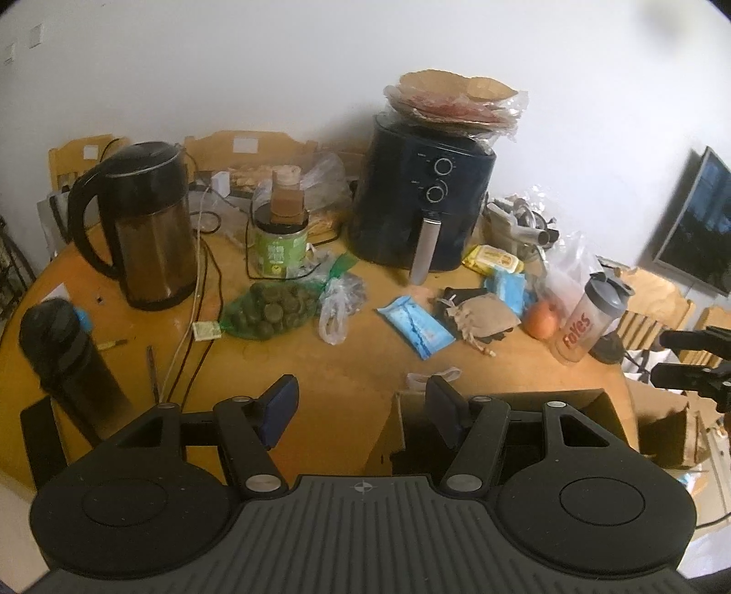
How far off is point (351,376) from whoever took this picture? Answer: Approx. 47.1 cm
How far off is point (269,143) from whoever took this picture? Answer: Approx. 82.7 cm
How far off is point (320,445) from whoever took this picture? Answer: Approx. 38.7 cm
How far off is point (415,290) from whoever took this picture? Answer: Approx. 63.7 cm
How far off is point (119,411) from whoever took this picture? Answer: Approx. 27.4 cm
